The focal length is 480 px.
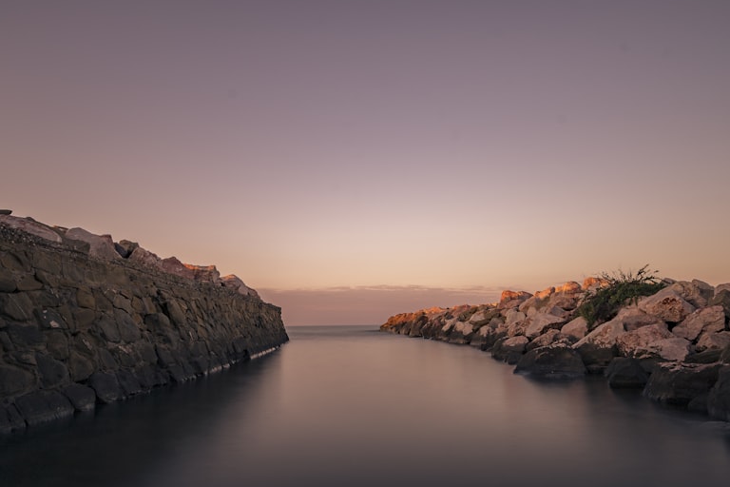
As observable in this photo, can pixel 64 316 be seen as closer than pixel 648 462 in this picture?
No

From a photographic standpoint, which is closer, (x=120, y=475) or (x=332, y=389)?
(x=120, y=475)

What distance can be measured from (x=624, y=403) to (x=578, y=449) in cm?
416

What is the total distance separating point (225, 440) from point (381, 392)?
5815 mm

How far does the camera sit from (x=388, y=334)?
222ft

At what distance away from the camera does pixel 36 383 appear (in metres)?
6.59

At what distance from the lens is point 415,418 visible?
823 centimetres

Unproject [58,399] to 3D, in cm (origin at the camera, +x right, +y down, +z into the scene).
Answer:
(-463, 237, 682)

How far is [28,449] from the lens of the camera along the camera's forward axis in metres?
5.08

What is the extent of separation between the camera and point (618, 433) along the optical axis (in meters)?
7.20

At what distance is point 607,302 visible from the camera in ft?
66.5

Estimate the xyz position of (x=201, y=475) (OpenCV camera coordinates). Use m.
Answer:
(-1.72, 2.45, 4.81)

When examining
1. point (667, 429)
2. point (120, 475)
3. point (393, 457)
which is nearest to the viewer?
point (120, 475)

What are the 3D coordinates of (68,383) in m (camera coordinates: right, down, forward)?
(-4.79, 2.28, 7.33)

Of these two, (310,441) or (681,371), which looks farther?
(681,371)

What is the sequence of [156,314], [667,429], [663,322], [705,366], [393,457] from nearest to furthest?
[393,457]
[667,429]
[705,366]
[156,314]
[663,322]

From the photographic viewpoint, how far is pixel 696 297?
1529cm

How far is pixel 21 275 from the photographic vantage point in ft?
23.4

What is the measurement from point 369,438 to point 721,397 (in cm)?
580

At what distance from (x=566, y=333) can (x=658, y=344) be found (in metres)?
7.03

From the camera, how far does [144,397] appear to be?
29.5 feet

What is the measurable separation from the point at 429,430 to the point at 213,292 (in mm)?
13075

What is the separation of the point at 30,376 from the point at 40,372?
0.21m
